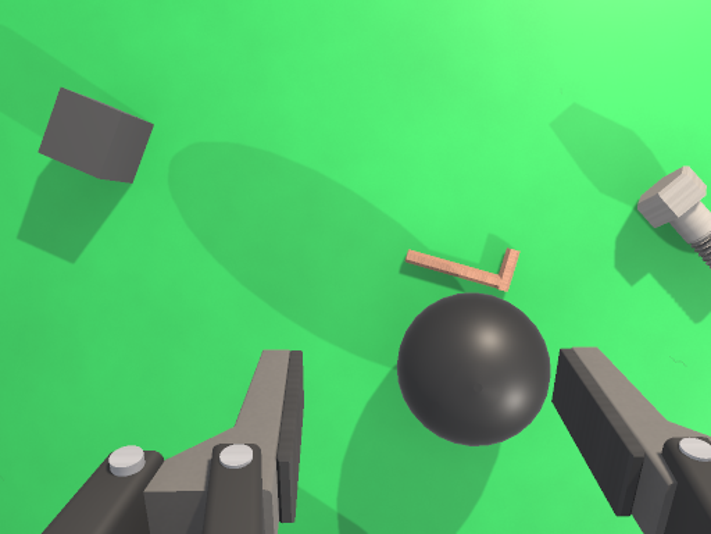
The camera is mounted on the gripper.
How far forward until the jaws are level with the bolt? I need it in centimetres.
Roughly 14.5 cm
Looking at this frame, should the TCP go left to align with the hex key? (Y/N)
N
What left-right shift would put the TCP in line with the ball? I need it in centimetres.
Right: 3.5 cm
how far left right up down to get on the block
I need it in centimetres.
Left: 13.1 cm, then up: 1.3 cm
Tell me the distance from the viewpoint to the ball. I need it in centimetres.
Roughly 23.7 cm
How would you describe where the point at x=693, y=398 is, relative to the fingers, on all three gripper axes? I need it in centimetres.
Right: 15.2 cm, then down: 10.4 cm, then forward: 13.7 cm
lateral delta fingertips to the bolt
I need it in centimetres.
Right: 13.1 cm
How far must the arm move sideways so the gripper is aligned with the point at x=479, y=230? I need it in centimetres.
Right: 5.2 cm
